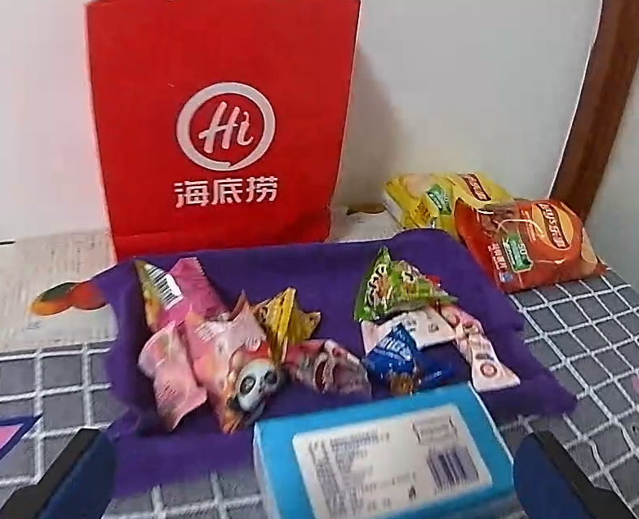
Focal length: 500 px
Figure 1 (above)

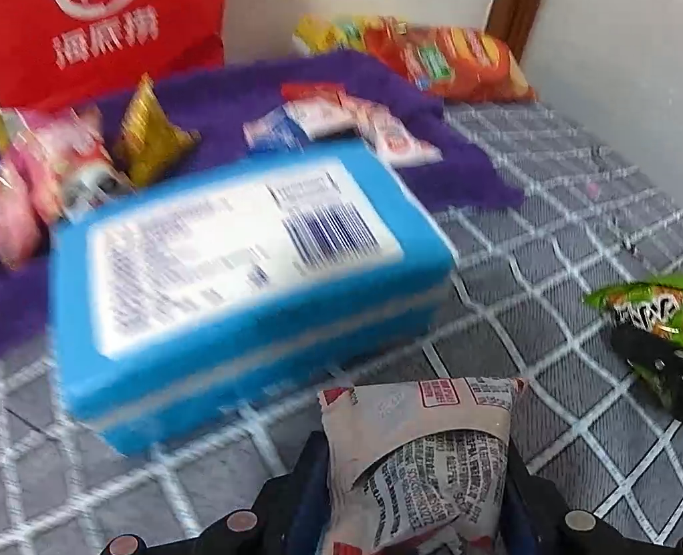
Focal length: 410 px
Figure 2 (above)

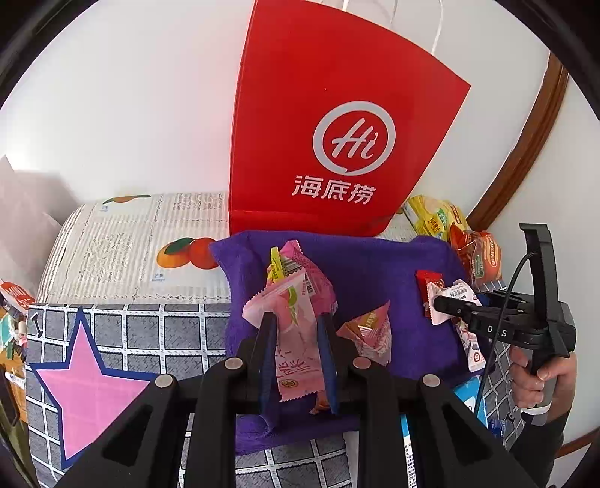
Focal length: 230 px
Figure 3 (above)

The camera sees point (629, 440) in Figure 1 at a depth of 36.8cm.
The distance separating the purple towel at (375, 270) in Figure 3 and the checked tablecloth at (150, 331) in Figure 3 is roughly 28.0cm.
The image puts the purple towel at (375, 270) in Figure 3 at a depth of 29.9cm.
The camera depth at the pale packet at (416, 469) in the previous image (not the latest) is 9.0cm.
